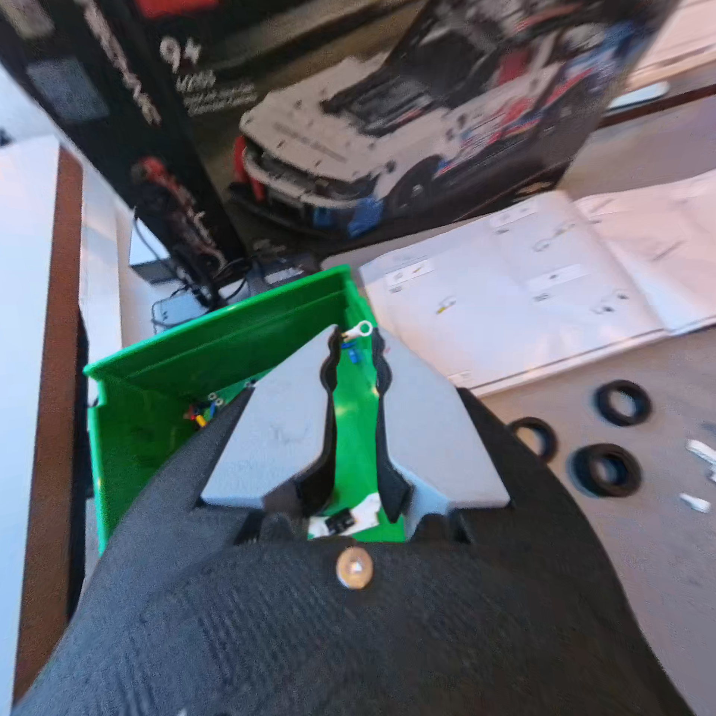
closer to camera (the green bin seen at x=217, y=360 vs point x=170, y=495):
point x=170, y=495
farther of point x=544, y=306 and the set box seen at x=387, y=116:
point x=544, y=306
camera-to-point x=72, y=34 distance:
15.6 centimeters
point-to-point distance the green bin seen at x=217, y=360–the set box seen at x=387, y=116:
25.2 centimeters
